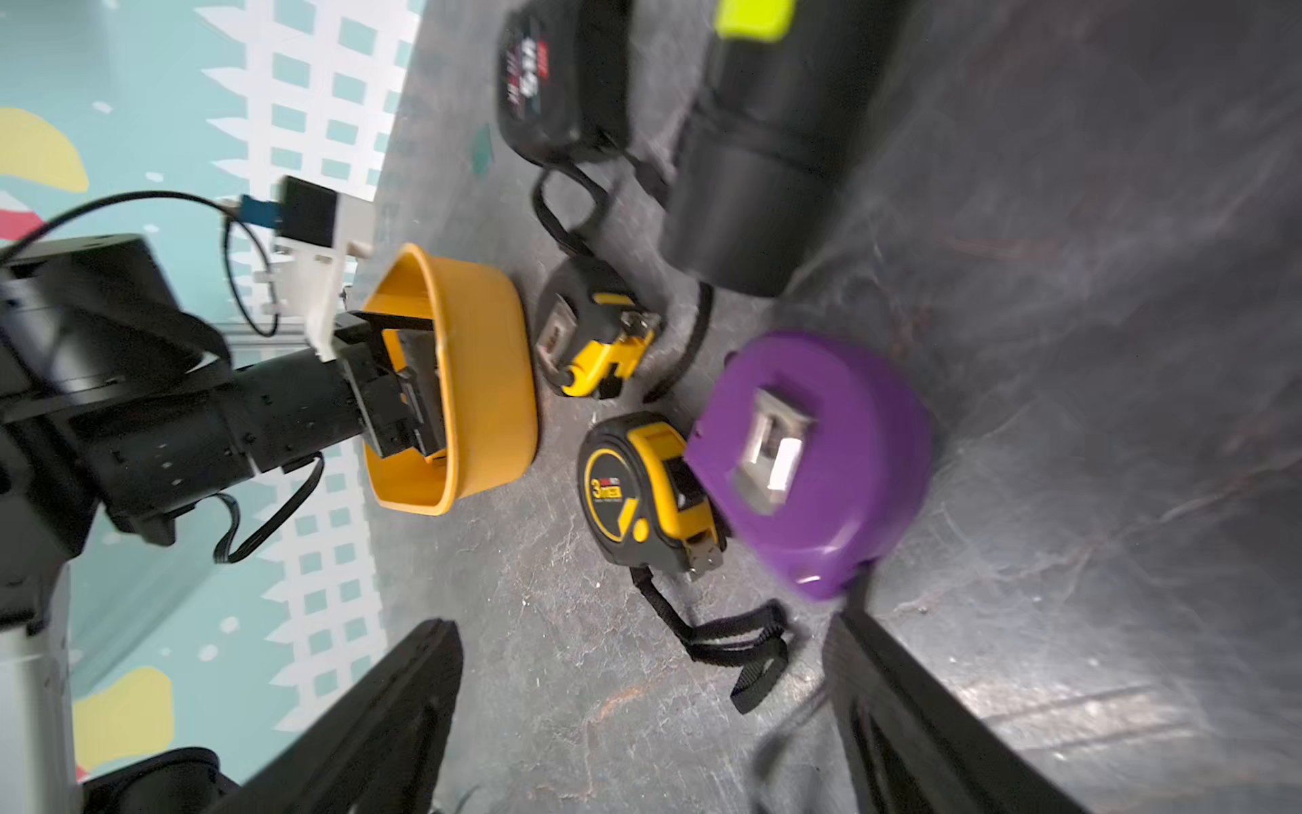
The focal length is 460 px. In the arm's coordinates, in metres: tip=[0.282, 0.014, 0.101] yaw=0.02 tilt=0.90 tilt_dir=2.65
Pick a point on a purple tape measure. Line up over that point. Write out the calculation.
Purple tape measure: pixel (818, 458)
Going straight down, the gripper lands at: (845, 538)
Offset right in the picture ≈ 0.013 m, ignoring height (the point only appears left of the landing spot because of the viewpoint)
Offset up in the picture ≈ 0.034 m
Picture right, in the arm's axes = (cos(yaw), sin(yaw)) = (cos(0.02), sin(0.02)) = (1.000, 0.020)
Picture up, in the arm's axes = (-sin(yaw), cos(yaw)) = (-0.020, 1.000)
Move = offset right × picture right + offset up × picture up = 0.013 × (1.000, 0.020) + 0.034 × (-0.020, 1.000) = (0.012, 0.034) m
New position = tip + move = (0.282, 0.014) + (0.012, 0.034) = (0.294, 0.048) m
Distance to move = √(0.012² + 0.034²) = 0.036 m
Lined up to begin with (within 0.02 m)? 0.036 ≥ 0.02, so no
